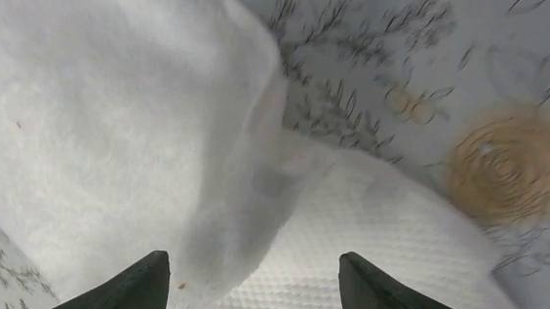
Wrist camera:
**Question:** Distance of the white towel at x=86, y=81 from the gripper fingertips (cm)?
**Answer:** 10.4 centimetres

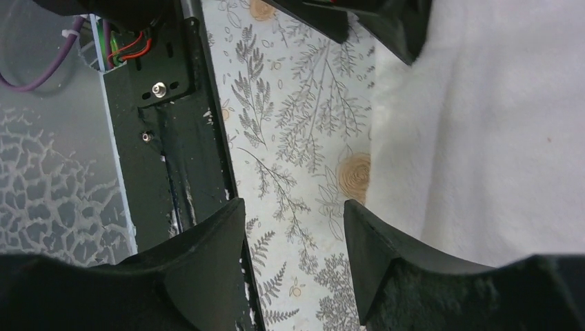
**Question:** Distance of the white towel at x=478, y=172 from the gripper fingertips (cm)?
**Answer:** 13.5 centimetres

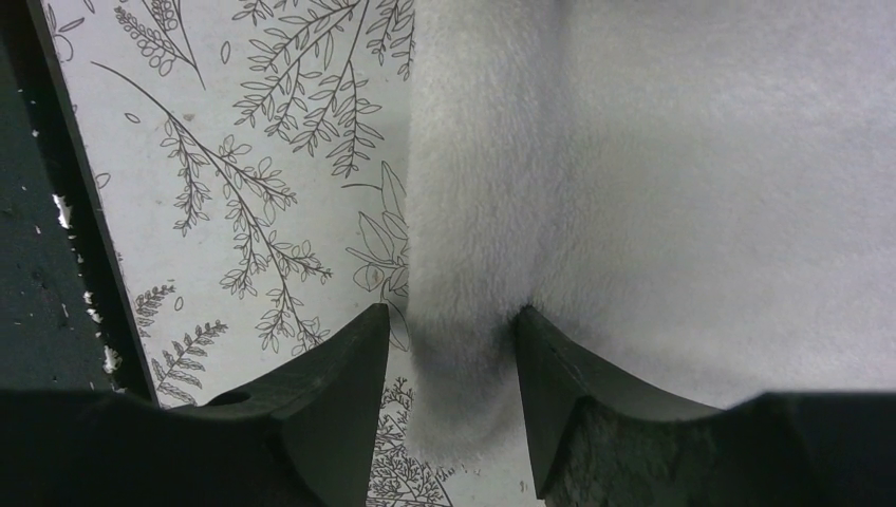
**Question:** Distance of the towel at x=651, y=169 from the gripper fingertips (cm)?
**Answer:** 7.4 centimetres

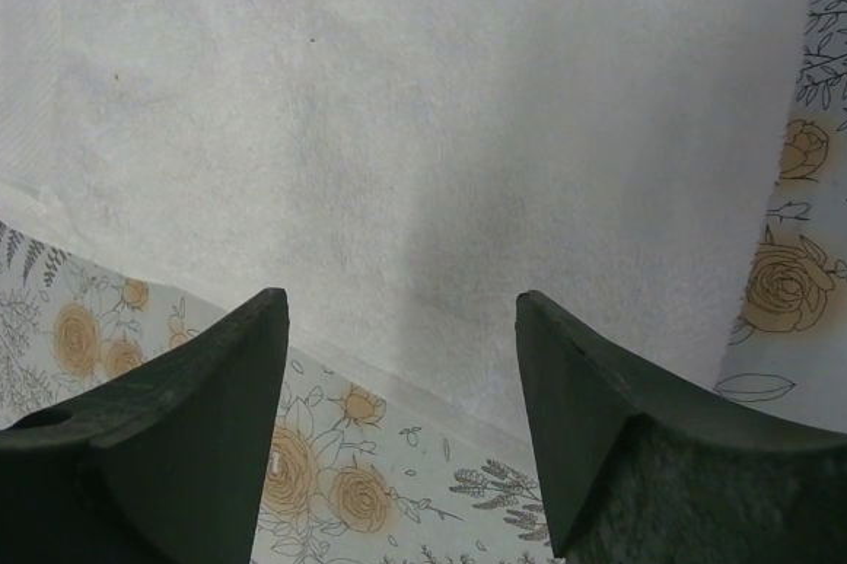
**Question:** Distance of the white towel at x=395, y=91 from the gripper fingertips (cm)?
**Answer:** 9.6 centimetres

